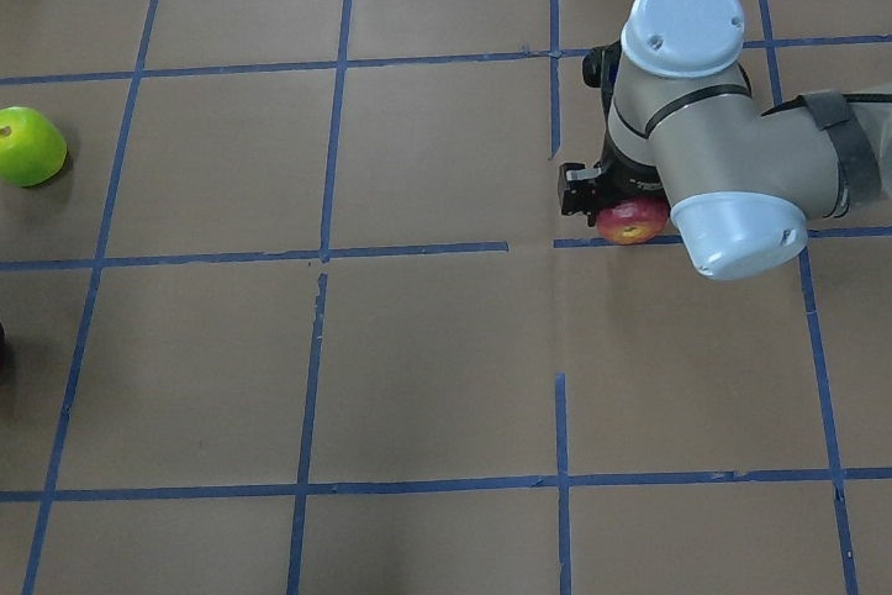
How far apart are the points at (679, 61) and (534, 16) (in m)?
0.496
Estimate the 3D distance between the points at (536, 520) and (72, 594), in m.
0.419
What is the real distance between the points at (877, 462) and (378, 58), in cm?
67.7
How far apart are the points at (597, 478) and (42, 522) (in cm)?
51.5
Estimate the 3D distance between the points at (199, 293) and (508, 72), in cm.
41.1
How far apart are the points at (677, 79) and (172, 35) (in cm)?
72.6
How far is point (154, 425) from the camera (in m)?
0.829
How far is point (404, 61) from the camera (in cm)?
99.0
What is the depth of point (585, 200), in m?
0.799
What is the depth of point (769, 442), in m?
0.792
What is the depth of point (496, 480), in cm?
79.0
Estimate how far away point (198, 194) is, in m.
0.936
